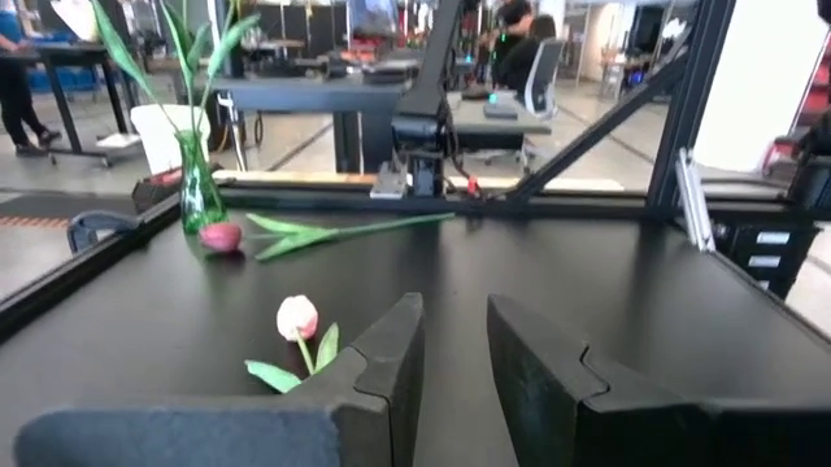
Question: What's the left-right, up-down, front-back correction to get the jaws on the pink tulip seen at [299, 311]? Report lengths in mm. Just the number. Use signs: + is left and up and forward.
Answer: 114, -128, 221

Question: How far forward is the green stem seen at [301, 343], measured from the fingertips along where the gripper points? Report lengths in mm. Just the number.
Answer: 191

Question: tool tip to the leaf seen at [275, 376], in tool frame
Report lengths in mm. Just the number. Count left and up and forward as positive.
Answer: 117, -148, 160

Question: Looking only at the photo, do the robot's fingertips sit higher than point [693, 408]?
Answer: yes

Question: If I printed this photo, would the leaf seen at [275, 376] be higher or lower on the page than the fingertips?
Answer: lower

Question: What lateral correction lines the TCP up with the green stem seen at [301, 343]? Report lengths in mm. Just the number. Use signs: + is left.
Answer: 105

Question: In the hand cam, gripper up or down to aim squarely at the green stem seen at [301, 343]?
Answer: down

